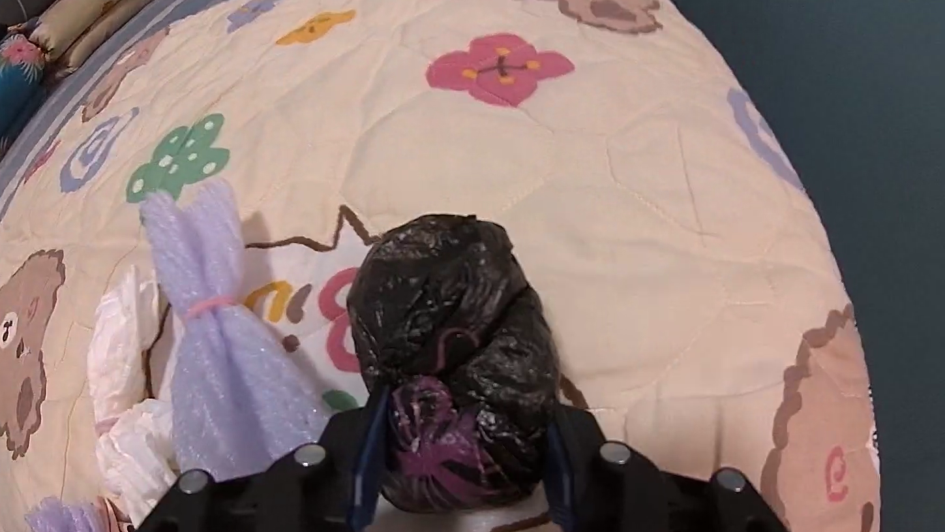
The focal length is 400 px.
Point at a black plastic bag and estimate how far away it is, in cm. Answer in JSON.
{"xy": [444, 311], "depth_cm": 9.4}
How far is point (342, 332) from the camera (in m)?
0.150
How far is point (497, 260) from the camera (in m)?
0.098
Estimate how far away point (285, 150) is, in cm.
21.0
